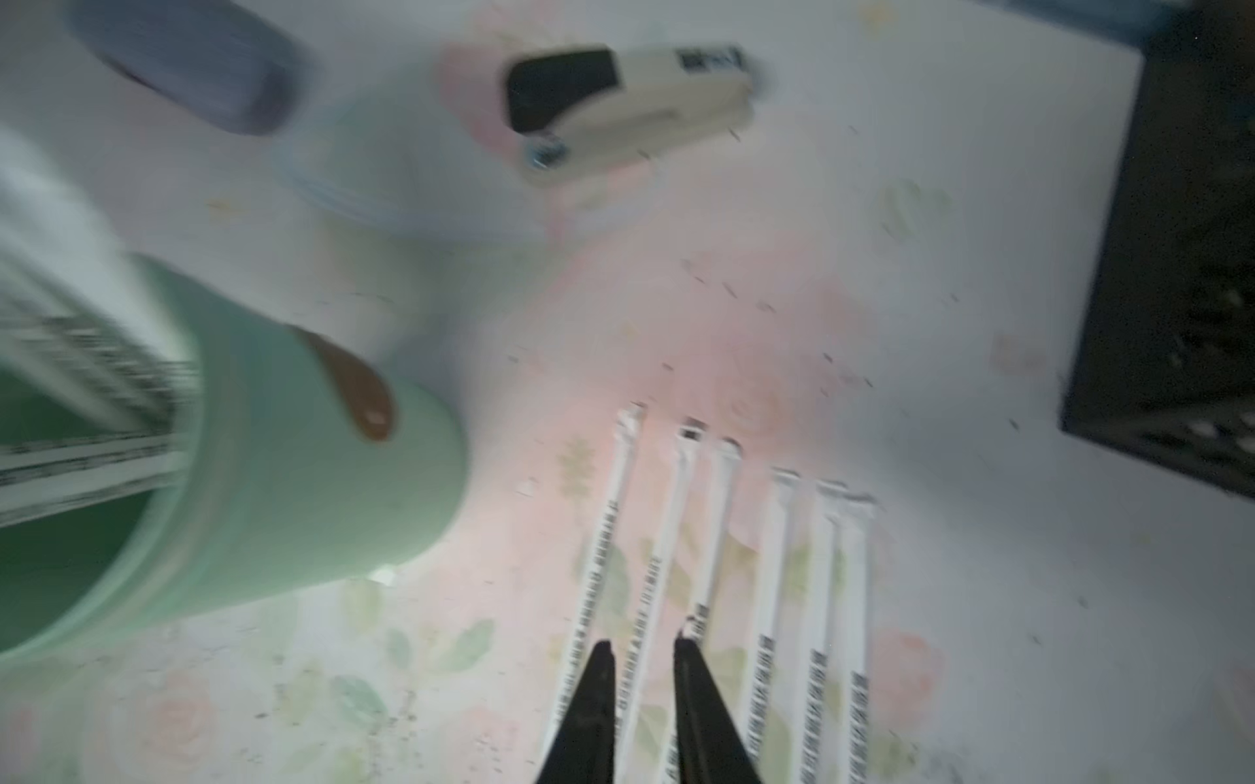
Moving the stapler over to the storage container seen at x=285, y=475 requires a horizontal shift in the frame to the left.
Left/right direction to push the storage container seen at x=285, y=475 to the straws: right.
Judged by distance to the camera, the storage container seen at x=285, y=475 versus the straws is closer.
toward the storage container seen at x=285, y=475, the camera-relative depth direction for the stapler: closer
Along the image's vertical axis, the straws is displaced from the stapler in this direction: down.
